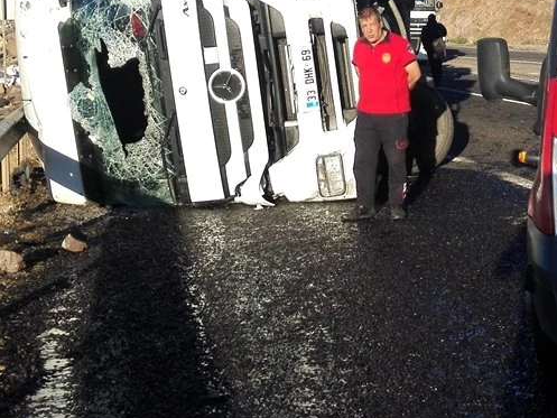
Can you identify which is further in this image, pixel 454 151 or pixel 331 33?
pixel 454 151

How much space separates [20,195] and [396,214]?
3.95 meters

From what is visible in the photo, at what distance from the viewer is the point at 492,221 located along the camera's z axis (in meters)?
8.61

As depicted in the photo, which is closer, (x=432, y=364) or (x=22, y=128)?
(x=432, y=364)

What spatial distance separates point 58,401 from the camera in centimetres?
525

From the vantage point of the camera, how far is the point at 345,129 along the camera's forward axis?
9.56m

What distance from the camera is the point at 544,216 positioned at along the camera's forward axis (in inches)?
181

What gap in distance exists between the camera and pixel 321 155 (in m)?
9.55

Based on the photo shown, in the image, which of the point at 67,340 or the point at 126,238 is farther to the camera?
the point at 126,238

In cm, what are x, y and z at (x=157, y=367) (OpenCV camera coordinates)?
(-56, 74, 565)

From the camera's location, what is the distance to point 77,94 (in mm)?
9668

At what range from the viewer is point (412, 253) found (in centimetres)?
769

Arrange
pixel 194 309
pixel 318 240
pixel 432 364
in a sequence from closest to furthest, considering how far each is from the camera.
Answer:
pixel 432 364, pixel 194 309, pixel 318 240

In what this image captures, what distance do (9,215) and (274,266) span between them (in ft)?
11.2

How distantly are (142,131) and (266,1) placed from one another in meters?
1.66

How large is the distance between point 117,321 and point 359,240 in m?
2.31

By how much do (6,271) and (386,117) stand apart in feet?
9.91

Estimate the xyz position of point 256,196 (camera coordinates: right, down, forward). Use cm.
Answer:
(-18, -10, 956)

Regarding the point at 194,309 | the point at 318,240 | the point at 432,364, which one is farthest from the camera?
the point at 318,240

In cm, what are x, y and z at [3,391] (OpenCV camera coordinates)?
(-121, 80, 542)

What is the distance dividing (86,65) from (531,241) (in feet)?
18.9

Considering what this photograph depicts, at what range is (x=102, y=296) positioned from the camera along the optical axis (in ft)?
23.3

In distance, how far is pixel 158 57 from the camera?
928cm
